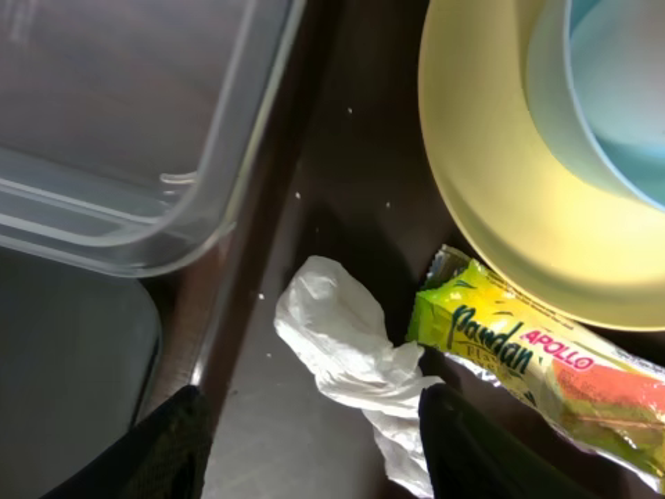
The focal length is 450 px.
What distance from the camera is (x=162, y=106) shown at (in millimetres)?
174

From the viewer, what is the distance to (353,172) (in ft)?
0.605

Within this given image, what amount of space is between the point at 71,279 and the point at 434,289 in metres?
0.148

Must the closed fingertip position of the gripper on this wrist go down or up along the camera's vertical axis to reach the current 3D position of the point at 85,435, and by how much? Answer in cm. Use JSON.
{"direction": "down", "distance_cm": 4.5}

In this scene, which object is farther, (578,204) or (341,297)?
(578,204)

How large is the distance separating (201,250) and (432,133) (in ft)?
0.373

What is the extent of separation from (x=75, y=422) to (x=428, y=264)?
0.537 ft

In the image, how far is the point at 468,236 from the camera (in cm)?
17.1

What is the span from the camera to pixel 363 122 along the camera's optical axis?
18.3 centimetres

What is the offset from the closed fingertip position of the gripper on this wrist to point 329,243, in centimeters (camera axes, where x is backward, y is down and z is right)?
(-9.1, -3.6, 0.4)

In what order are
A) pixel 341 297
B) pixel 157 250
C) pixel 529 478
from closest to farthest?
pixel 529 478, pixel 157 250, pixel 341 297

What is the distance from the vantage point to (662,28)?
12.2 cm

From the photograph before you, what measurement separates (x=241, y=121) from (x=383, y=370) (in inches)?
4.40

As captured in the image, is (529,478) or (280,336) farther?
(280,336)

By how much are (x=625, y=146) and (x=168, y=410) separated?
6.53 inches

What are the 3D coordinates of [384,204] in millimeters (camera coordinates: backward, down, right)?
(-187, -19, 21)

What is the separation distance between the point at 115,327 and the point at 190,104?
0.096m

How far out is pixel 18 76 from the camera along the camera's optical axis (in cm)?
16.9

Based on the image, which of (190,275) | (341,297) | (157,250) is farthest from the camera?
(190,275)

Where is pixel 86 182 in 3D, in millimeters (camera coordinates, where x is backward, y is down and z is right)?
(-173, -27, -97)

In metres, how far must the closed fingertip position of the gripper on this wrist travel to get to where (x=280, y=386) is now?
0.100

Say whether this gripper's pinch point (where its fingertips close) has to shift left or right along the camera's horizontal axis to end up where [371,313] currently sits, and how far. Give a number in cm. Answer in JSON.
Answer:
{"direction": "right", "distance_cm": 2.0}

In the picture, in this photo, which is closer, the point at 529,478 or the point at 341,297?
the point at 529,478

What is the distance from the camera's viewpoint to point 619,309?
18.6 centimetres

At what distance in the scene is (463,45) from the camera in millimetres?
179

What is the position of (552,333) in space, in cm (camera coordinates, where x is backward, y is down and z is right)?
(-19.1, 3.5, 9.1)

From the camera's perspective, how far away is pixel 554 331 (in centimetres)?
18.9
